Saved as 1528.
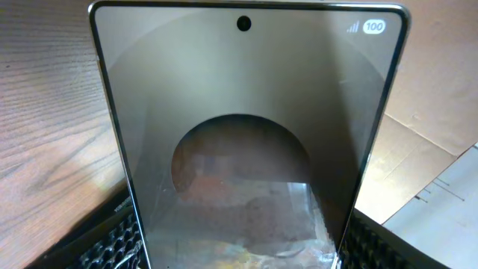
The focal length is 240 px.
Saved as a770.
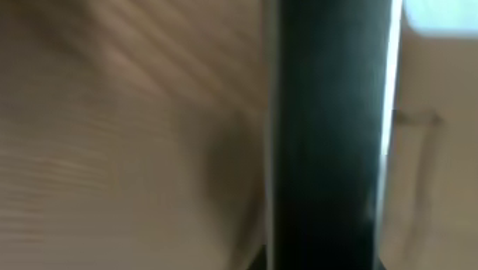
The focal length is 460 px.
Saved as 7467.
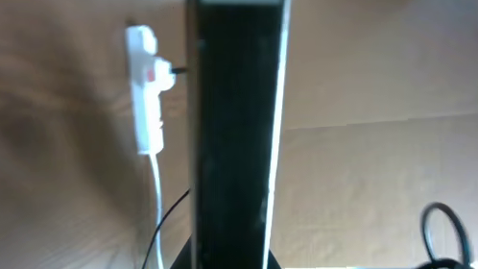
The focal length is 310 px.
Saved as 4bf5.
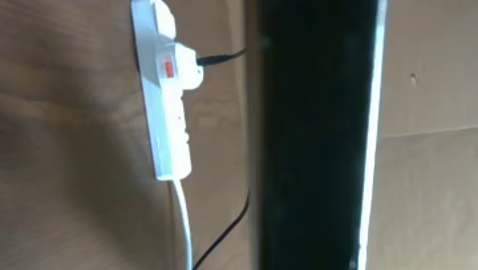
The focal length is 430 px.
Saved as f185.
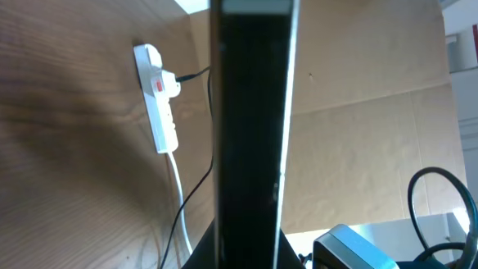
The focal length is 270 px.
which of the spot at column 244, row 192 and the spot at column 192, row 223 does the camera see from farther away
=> The spot at column 192, row 223
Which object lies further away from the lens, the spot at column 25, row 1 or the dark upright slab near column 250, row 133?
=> The spot at column 25, row 1
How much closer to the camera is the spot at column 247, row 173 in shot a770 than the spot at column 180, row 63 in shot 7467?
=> 39.7 centimeters
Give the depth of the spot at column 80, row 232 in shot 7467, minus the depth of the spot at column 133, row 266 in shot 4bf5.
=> -10.9 centimeters
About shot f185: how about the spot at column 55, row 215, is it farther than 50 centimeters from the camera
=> No
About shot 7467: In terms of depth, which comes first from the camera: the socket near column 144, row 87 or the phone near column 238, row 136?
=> The phone
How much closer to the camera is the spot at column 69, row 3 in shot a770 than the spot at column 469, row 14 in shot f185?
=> 267.7 centimeters
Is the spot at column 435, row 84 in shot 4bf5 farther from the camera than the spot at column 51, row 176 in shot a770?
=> Yes
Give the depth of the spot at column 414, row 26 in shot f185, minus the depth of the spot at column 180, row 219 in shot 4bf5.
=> 23.6 centimeters
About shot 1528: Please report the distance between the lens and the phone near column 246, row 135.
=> 7.5 centimeters
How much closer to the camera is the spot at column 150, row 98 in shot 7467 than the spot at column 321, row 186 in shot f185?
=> 41.4 centimeters
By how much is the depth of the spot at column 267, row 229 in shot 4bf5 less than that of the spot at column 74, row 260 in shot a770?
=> 22.5 centimeters
